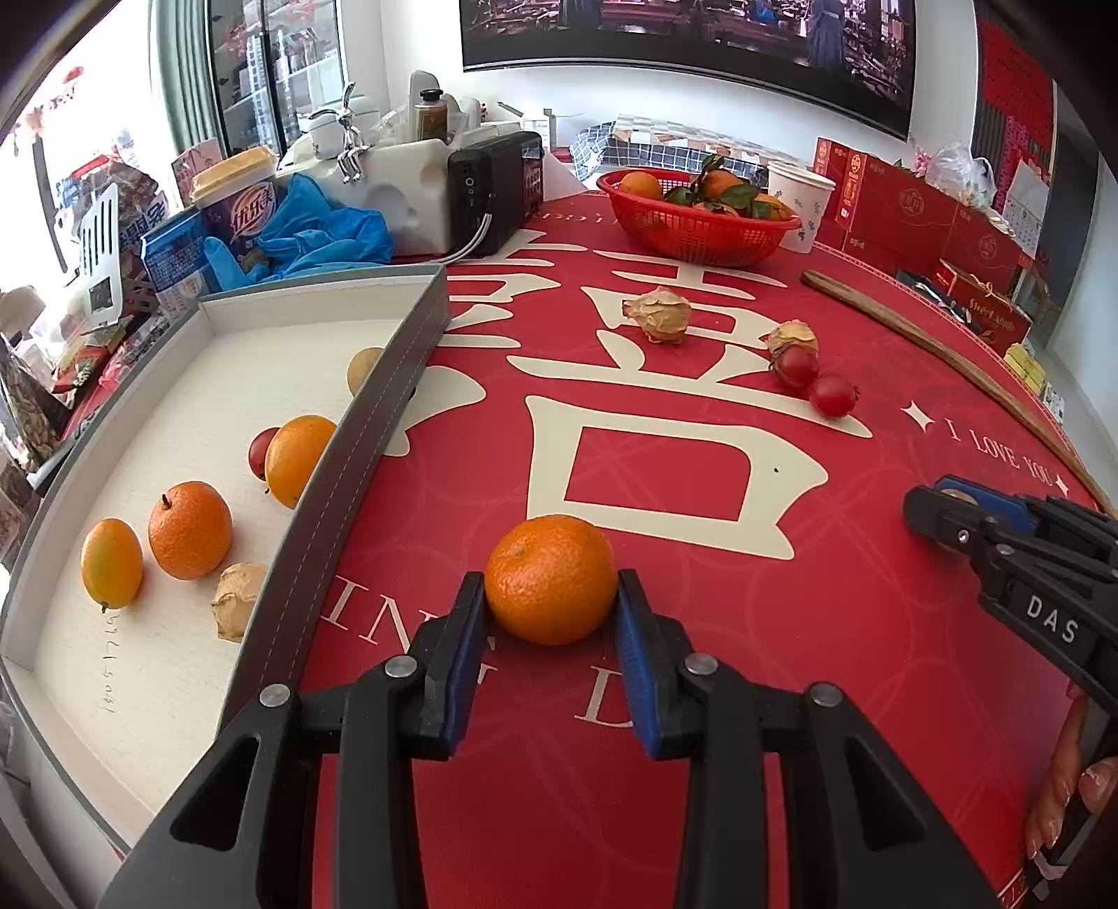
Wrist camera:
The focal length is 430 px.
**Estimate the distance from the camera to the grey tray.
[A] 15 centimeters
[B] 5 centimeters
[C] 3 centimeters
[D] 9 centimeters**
A

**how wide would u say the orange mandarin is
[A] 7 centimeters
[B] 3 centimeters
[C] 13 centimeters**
B

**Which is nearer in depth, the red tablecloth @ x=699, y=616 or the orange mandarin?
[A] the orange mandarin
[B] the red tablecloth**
A

